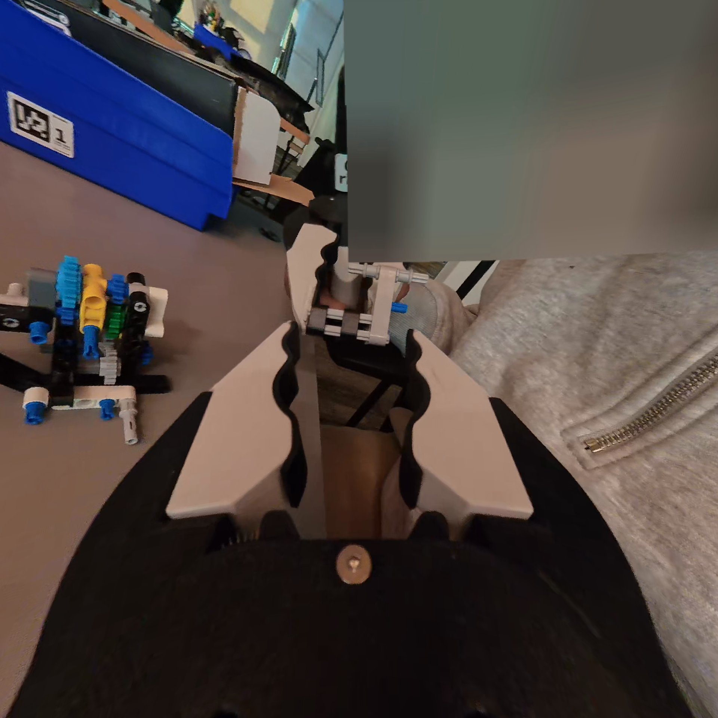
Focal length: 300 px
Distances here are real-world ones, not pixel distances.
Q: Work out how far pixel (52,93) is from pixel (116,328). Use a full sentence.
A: The vector from pixel (52,93) to pixel (116,328) has a length of 10.2 in.
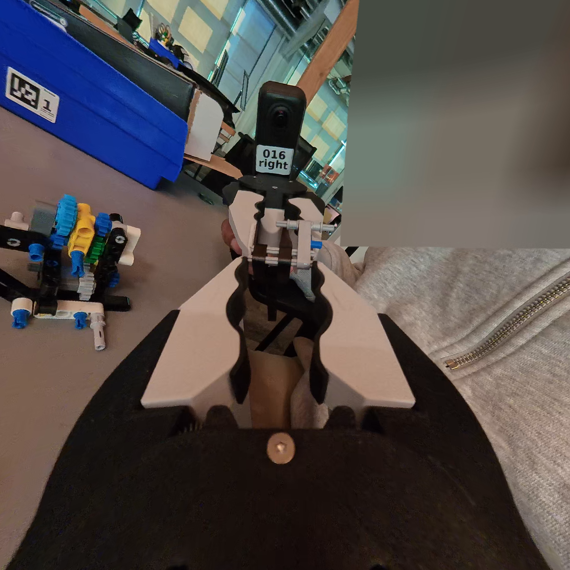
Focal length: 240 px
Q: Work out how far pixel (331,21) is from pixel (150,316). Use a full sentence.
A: The vector from pixel (331,21) to pixel (150,316) has a length of 176.1 in.
